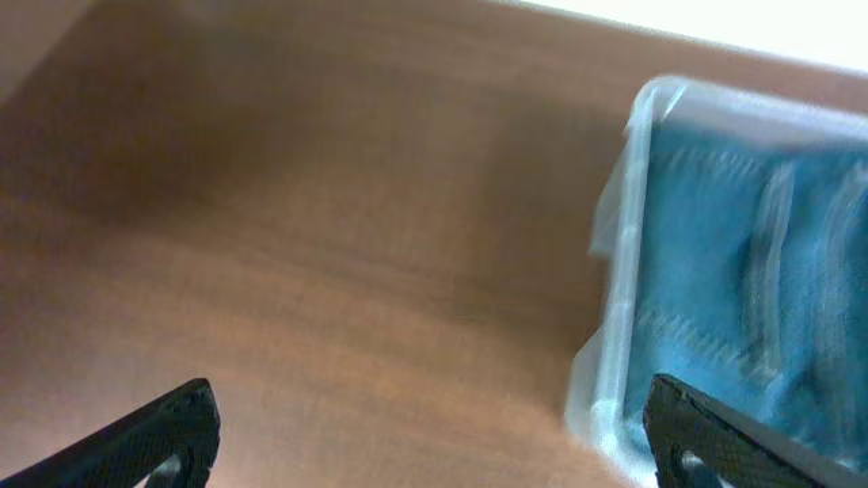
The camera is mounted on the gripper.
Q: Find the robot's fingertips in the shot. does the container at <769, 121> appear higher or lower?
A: The container at <769, 121> is higher in the shot.
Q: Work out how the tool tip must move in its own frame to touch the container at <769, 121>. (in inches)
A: Roughly 9.9 in to the right, 0.5 in up and 10.5 in forward.
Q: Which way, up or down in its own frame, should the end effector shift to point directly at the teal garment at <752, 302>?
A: In the tool frame, pointing straight at the teal garment at <752, 302> requires the gripper to move down.
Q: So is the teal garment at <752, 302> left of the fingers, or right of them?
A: Right.
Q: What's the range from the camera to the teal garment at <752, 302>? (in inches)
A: Maybe 10.7 in.
